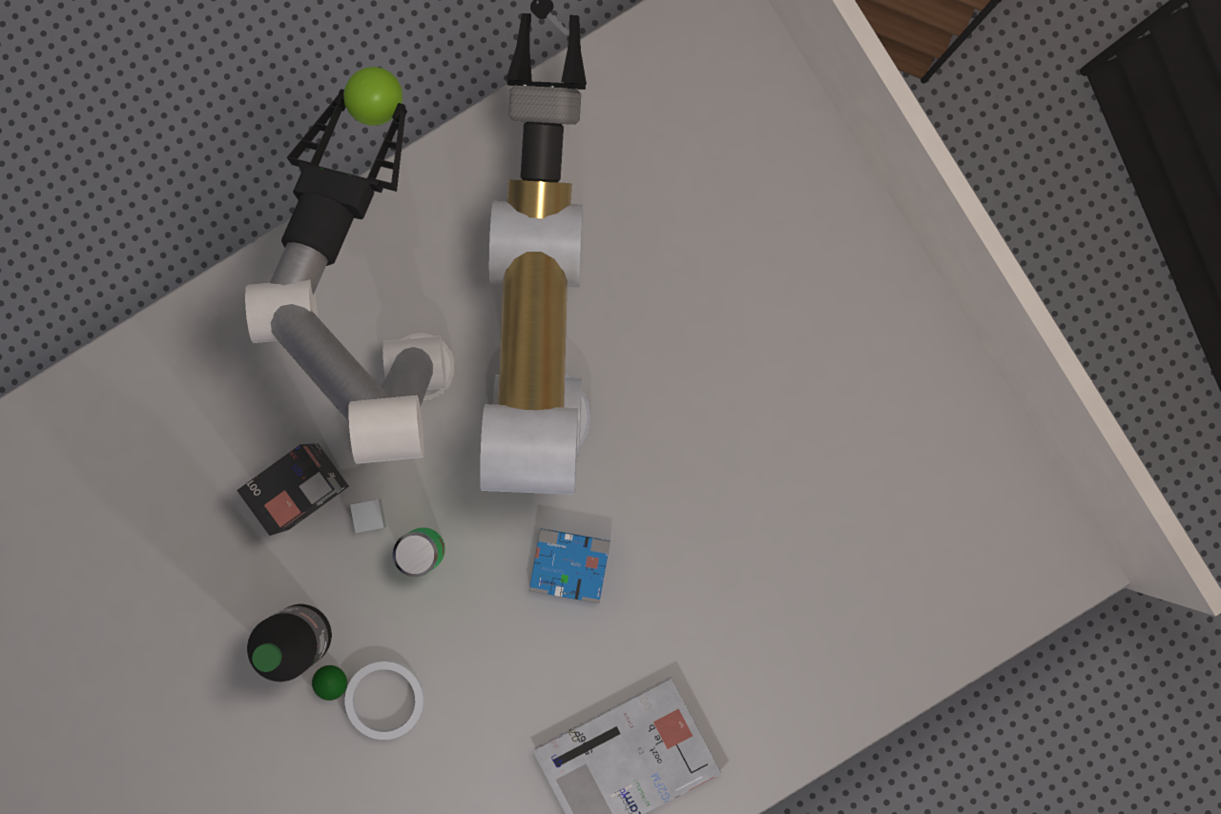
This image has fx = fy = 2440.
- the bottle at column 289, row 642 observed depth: 9 feet
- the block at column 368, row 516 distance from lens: 10 feet
